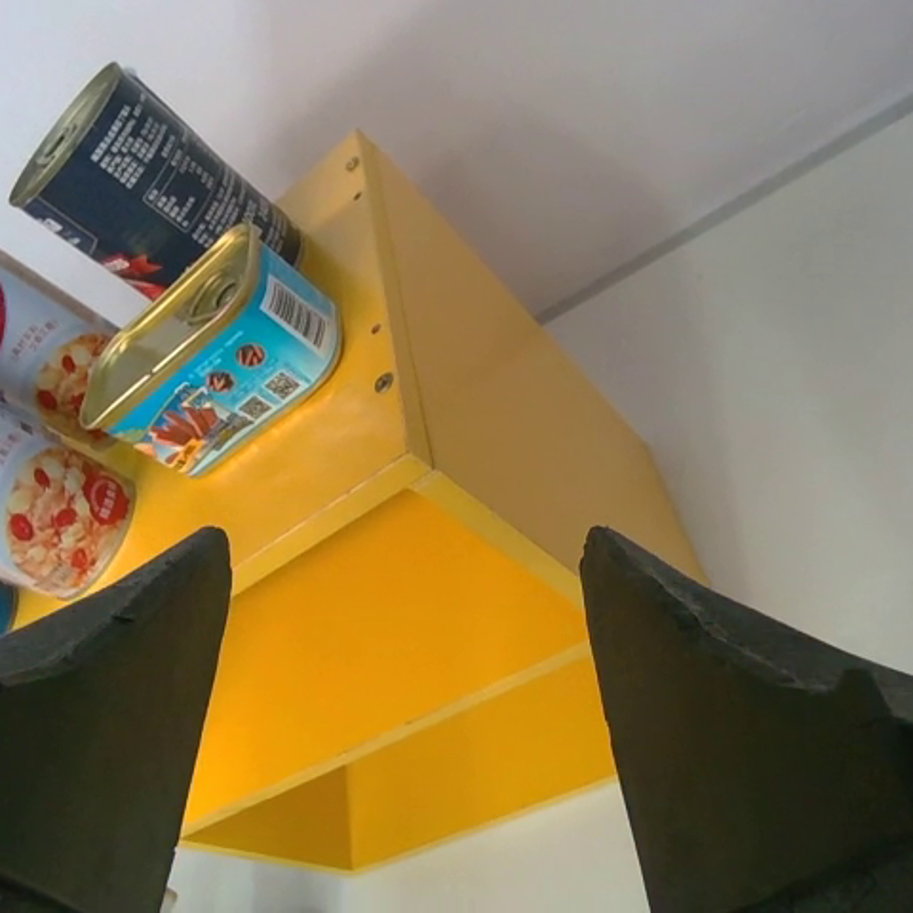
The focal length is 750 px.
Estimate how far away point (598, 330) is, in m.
0.704
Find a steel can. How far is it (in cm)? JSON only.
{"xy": [122, 179], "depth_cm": 29.5}
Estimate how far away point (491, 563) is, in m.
0.397
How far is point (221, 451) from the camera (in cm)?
29.8
